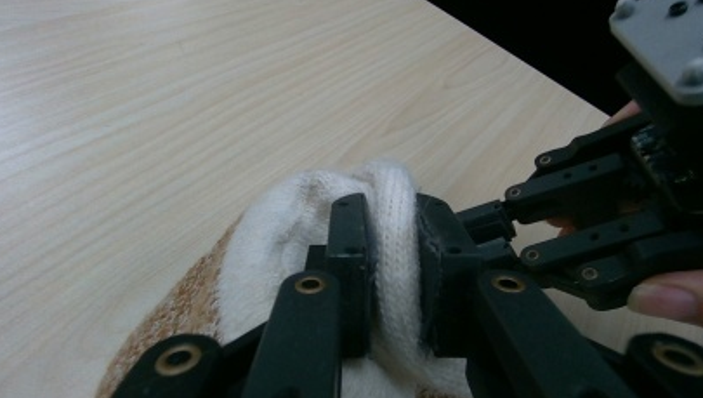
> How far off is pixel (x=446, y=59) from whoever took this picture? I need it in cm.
38.3
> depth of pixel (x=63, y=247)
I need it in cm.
18.2
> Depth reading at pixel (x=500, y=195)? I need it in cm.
28.3
